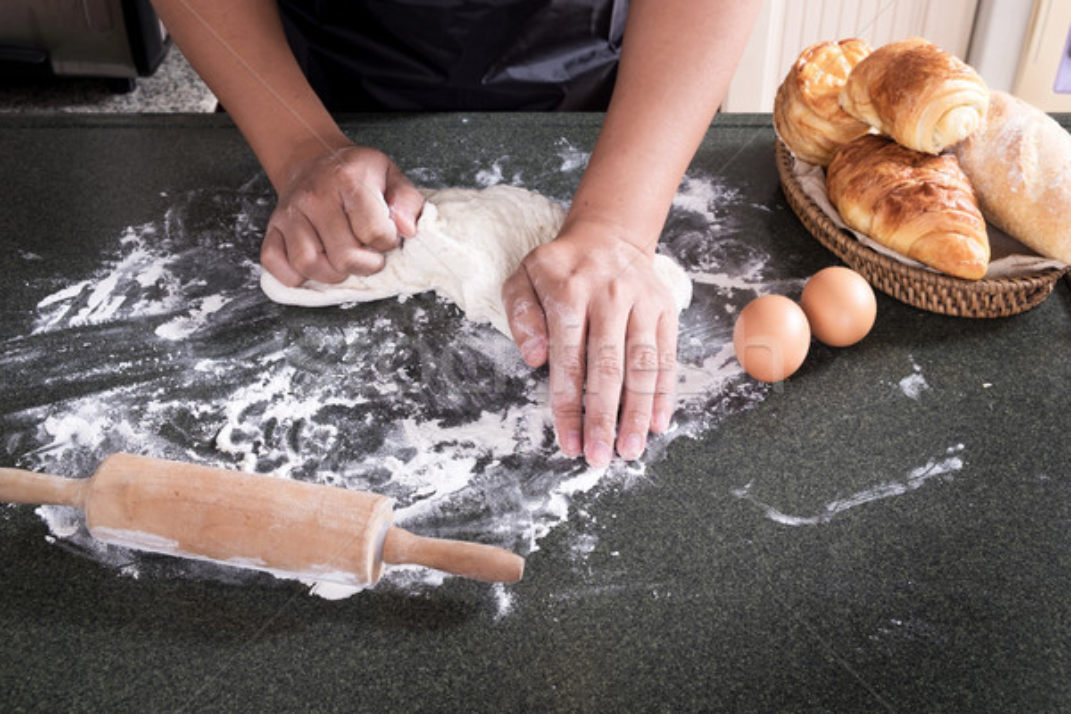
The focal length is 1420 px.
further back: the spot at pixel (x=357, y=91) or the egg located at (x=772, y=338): spot at pixel (x=357, y=91)
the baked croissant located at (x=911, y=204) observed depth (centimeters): 100.1
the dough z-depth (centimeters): 103.5
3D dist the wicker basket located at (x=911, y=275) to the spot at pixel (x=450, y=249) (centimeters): 33.2
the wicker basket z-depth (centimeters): 101.7
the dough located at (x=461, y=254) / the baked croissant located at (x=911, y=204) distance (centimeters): 32.2
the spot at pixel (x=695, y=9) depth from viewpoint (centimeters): 106.8
